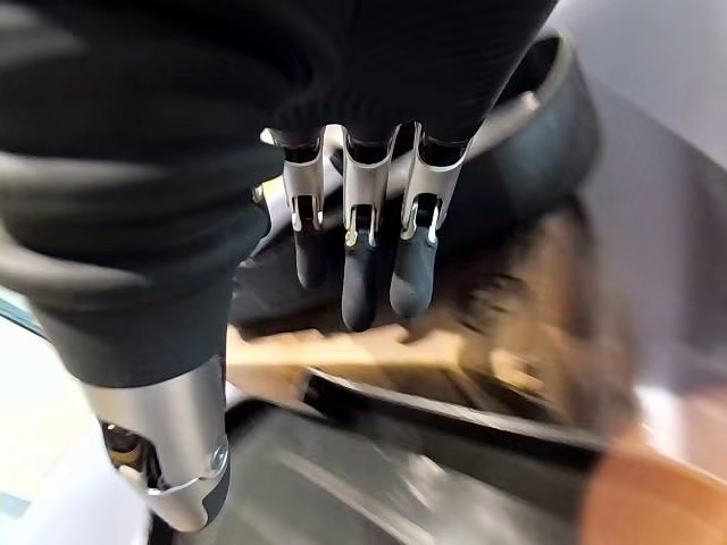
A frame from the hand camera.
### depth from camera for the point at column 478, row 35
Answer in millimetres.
I'd say 62 mm.

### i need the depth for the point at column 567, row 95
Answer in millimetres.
It's roughly 178 mm from the lens.

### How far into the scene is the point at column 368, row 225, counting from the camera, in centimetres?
Estimated at 14.6 cm.

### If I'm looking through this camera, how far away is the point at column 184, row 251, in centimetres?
6.1 cm, roughly.

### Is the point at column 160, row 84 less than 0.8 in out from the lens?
nope

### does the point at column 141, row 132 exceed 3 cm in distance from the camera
yep

